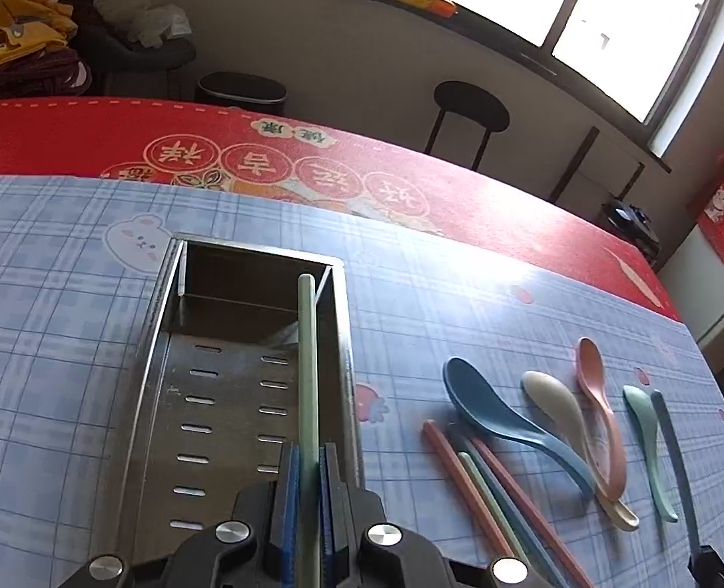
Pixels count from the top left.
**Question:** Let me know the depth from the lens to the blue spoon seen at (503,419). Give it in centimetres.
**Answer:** 23.5cm.

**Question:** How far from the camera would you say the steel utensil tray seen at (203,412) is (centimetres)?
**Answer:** 17.9cm.

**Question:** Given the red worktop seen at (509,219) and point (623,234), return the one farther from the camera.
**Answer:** Point (623,234).

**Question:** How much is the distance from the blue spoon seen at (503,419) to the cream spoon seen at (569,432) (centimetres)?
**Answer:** 6.2cm.

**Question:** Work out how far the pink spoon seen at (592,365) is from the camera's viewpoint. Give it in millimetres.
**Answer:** 311mm.

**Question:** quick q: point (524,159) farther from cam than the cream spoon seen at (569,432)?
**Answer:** Yes.

